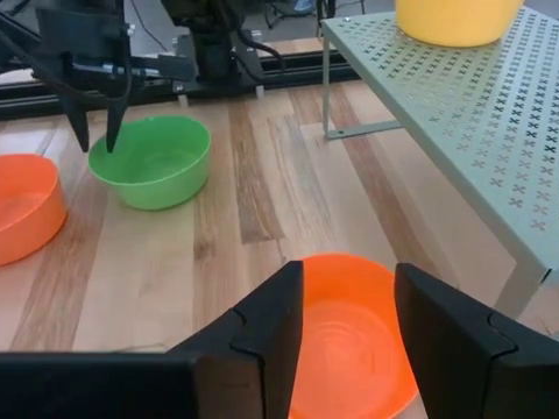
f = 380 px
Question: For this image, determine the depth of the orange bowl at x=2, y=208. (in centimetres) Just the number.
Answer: 37.8

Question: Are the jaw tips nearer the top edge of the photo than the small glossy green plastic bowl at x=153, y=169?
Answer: no

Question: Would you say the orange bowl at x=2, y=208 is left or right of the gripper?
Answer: left

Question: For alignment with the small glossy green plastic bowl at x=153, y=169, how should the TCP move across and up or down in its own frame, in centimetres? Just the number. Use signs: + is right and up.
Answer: -19.6, -4.8

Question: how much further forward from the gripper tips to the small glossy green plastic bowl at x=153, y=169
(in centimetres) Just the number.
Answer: 31.9

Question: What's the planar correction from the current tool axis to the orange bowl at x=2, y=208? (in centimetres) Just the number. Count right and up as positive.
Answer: -32.9, -7.4

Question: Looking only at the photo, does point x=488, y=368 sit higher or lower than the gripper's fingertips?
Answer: lower

